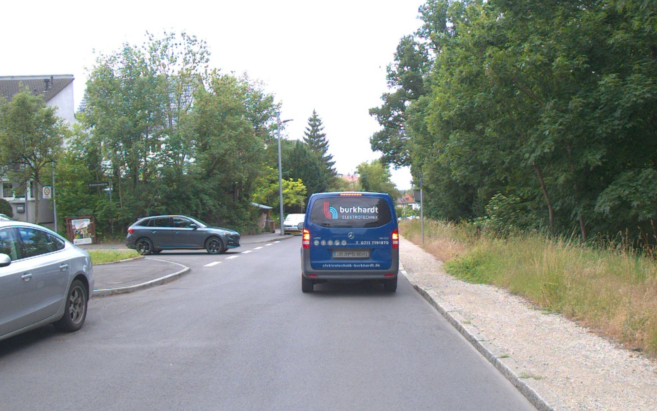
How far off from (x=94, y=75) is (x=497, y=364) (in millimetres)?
30409

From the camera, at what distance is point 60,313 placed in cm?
781

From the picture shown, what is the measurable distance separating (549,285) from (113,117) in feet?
90.0

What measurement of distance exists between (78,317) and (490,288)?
725 centimetres

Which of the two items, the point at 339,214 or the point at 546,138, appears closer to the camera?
the point at 339,214

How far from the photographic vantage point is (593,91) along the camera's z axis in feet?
59.1

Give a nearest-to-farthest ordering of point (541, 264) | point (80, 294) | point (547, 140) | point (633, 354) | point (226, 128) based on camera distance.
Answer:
point (633, 354)
point (80, 294)
point (541, 264)
point (547, 140)
point (226, 128)

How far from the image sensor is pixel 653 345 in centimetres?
631

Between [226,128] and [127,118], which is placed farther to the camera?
[226,128]

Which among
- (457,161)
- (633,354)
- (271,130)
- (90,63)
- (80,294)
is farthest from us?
(271,130)

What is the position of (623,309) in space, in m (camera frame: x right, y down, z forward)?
(3.58, 1.19, 7.68)

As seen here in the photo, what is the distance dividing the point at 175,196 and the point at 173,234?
11088 millimetres

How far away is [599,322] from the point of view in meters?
7.63

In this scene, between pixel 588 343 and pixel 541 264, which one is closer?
pixel 588 343

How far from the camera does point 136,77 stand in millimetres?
32484

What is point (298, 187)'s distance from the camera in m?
61.9

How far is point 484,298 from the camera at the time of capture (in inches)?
414

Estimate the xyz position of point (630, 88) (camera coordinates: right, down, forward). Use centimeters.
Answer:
(785, -290, 1651)

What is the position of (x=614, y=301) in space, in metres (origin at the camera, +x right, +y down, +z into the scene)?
(3.66, 1.17, 8.12)

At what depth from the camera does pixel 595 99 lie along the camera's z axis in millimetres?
17256

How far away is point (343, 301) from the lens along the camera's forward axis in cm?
1115

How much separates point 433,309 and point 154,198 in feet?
86.3

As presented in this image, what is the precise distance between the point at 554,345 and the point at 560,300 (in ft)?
8.99
